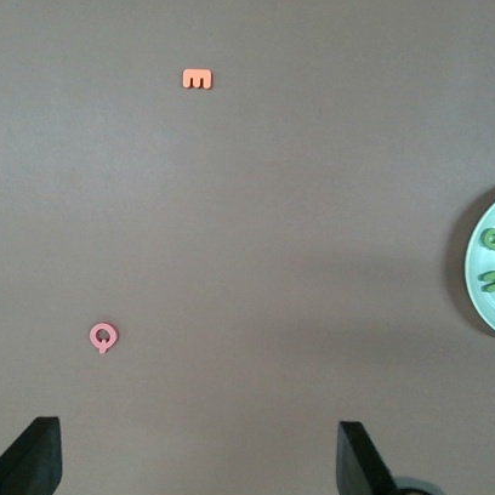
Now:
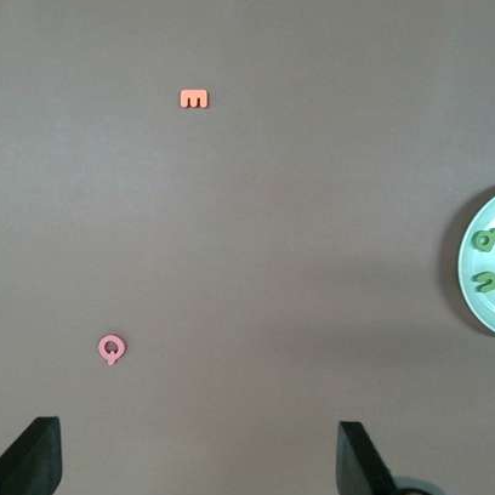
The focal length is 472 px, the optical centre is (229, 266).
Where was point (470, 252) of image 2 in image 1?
[477, 250]
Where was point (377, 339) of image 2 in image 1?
[378, 336]
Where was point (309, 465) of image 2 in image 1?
[303, 462]
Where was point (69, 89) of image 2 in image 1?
[66, 63]
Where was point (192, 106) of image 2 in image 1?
[194, 86]
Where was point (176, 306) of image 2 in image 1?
[171, 295]
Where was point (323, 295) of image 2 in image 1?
[324, 289]
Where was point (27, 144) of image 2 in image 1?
[20, 121]
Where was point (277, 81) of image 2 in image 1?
[284, 64]
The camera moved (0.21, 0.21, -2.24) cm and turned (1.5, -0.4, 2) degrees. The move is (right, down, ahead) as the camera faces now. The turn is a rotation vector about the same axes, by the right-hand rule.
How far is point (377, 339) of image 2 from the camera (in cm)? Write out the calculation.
Match in image 1: (378, 336)
Lens distortion: small
Corrected for the turn = (378, 336) rotated by (-1.5, 0.4, -2) degrees = (385, 344)
Parallax in x = 385 - 377 = 8 px, too small to triangulate
Depth by eye ≈ 60.3 cm
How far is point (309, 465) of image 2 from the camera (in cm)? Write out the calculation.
Match in image 1: (303, 462)
Lens distortion: small
Corrected for the turn = (303, 462) rotated by (-1.5, 0.4, -2) degrees = (314, 474)
Parallax in y = 474 - 465 = 9 px, too small to triangulate
Depth by eye ≈ 62.4 cm
